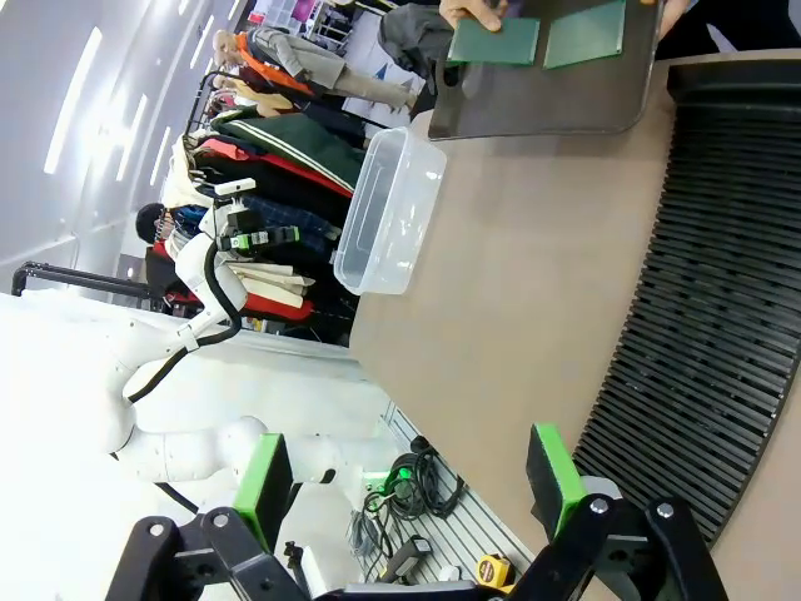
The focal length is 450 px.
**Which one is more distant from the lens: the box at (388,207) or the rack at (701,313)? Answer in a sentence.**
The box is the farther one.

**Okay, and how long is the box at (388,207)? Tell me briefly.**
Around 0.301 meters long.

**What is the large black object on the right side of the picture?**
It is a black rack with a long row of narrow parallel slots.

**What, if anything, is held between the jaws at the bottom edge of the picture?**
The jaws are open and are not holding anything.

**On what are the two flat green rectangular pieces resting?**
On a dark tray

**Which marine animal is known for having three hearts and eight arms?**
The octopus

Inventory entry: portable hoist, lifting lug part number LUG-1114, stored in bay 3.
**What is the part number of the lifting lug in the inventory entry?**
The part number of the lifting lug is LUG-1114.

